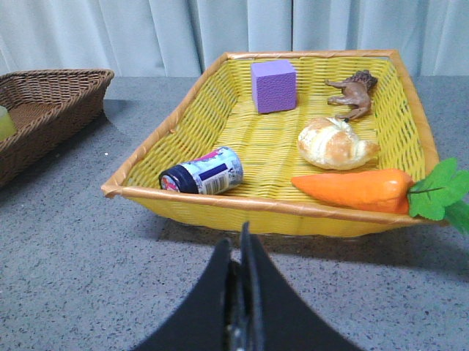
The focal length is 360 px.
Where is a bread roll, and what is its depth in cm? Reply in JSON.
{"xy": [330, 144], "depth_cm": 40.4}
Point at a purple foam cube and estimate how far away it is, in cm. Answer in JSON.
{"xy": [274, 77], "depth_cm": 52.9}
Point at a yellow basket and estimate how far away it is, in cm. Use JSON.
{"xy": [215, 116], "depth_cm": 54.3}
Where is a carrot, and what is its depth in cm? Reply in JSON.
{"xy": [378, 190], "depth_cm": 29.3}
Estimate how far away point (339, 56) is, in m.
0.576
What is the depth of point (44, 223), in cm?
40.4
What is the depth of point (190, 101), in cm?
51.2
